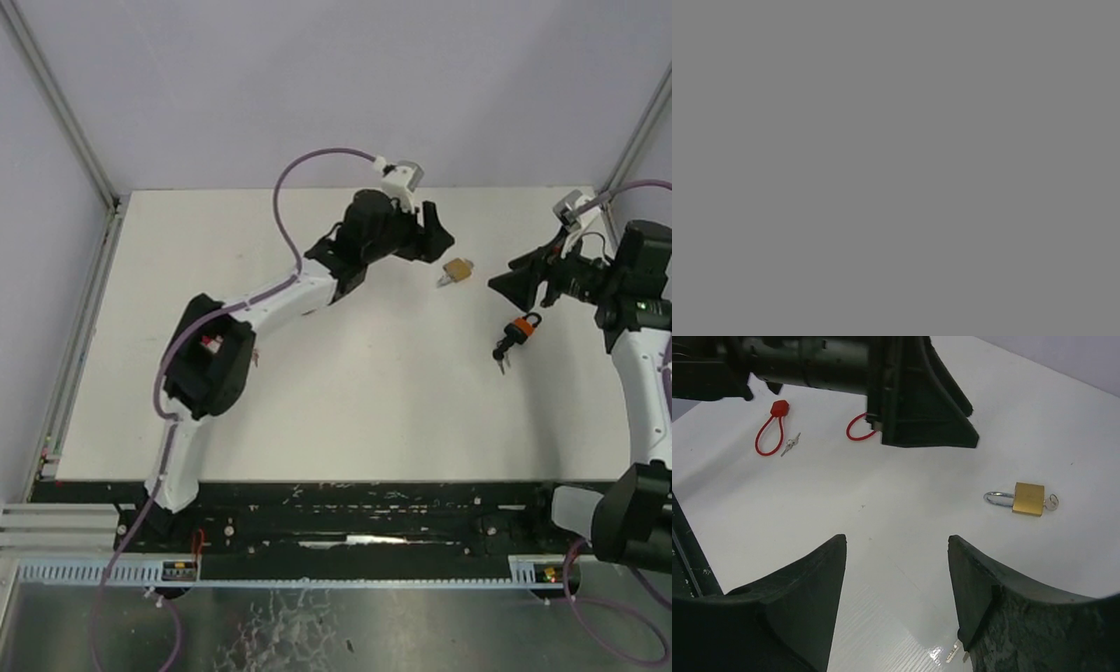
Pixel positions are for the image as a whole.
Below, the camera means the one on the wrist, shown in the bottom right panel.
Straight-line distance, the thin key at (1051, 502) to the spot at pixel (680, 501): 69.6cm.
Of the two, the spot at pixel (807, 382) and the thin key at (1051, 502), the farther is the thin key at (1051, 502).
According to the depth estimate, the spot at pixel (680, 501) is 56.2cm from the camera.
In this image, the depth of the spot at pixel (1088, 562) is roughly 36.0cm.
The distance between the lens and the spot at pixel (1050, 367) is 51.0cm.
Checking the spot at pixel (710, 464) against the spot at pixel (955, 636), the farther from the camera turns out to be the spot at pixel (710, 464).
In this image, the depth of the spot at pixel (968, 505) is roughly 42.9cm.
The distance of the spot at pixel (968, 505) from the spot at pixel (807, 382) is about 28.9cm.
